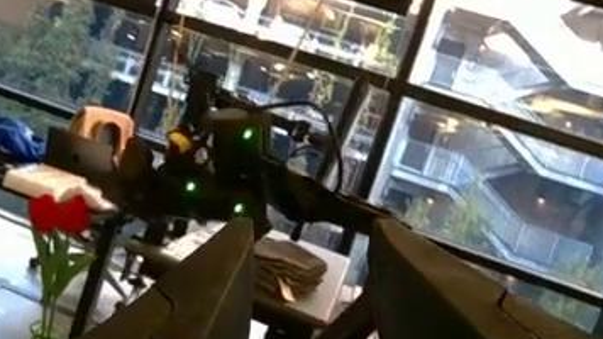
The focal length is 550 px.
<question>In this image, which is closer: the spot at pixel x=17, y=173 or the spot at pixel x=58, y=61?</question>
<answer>the spot at pixel x=17, y=173</answer>
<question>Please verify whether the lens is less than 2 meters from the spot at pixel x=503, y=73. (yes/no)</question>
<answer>no</answer>
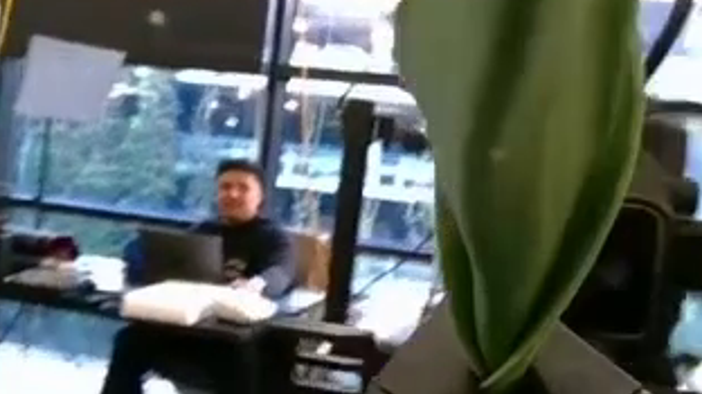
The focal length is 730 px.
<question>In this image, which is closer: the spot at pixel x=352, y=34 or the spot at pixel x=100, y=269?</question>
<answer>the spot at pixel x=100, y=269</answer>
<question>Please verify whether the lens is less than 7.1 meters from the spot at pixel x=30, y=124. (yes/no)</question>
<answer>yes</answer>
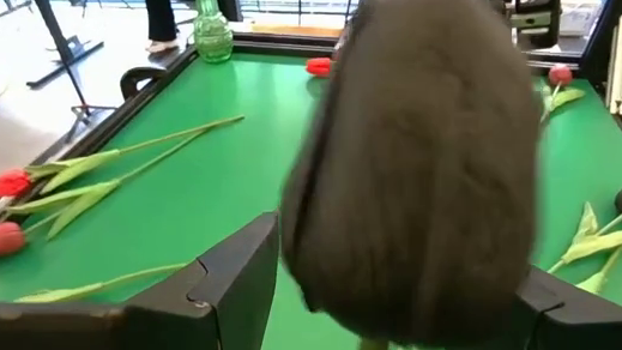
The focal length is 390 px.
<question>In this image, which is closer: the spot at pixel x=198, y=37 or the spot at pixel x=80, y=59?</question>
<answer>the spot at pixel x=198, y=37</answer>
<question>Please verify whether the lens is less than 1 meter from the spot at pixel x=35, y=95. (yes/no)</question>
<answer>no</answer>
